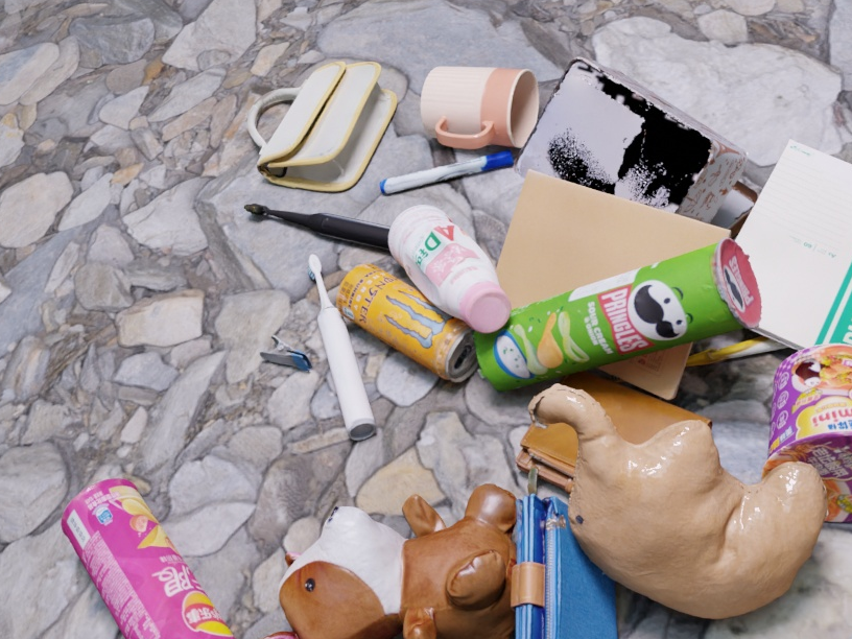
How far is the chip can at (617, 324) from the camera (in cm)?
78.0
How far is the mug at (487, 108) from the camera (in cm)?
102.0
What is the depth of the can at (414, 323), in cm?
89.1
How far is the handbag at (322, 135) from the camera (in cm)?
110.4
